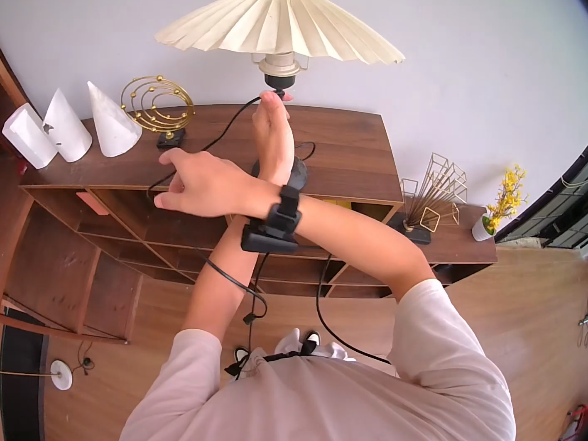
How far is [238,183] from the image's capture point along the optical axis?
0.904ft

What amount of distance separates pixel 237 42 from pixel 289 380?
16.17 inches

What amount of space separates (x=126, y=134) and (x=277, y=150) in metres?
0.46

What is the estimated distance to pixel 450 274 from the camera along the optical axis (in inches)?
54.52

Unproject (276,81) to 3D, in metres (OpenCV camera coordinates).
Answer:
(-0.019, -0.197, 0.324)

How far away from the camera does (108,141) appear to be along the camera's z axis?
19.88 inches

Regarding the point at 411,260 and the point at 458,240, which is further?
the point at 458,240

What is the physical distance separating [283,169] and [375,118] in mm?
433

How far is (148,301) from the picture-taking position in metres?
1.50

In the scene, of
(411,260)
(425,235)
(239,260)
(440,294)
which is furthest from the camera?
(425,235)

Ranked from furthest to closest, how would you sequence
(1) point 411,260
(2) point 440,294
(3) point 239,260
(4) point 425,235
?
(4) point 425,235, (3) point 239,260, (1) point 411,260, (2) point 440,294

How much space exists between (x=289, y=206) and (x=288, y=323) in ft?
5.36

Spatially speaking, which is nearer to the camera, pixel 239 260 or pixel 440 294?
pixel 440 294

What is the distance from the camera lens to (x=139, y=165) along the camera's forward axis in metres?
0.54

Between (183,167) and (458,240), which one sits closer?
(183,167)

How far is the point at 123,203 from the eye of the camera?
30.50 inches

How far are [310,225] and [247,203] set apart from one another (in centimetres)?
7.4

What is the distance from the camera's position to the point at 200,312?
0.34m

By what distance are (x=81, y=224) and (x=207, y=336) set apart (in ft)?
3.81

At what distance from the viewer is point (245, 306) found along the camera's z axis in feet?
5.51

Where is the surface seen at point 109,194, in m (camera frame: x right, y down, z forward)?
(-0.621, -0.090, 0.700)

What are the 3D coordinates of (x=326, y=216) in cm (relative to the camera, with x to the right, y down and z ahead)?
(3.7, -0.4, 29.2)

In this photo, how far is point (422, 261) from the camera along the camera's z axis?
12.26 inches
